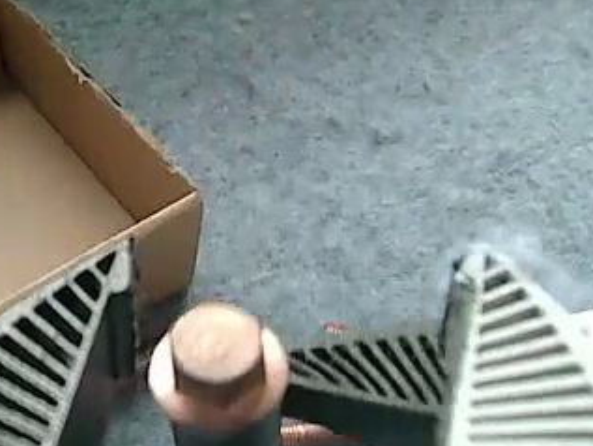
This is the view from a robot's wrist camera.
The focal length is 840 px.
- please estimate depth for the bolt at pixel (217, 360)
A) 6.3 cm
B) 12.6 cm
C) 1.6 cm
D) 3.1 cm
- B
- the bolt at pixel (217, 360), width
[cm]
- 1.3 cm.
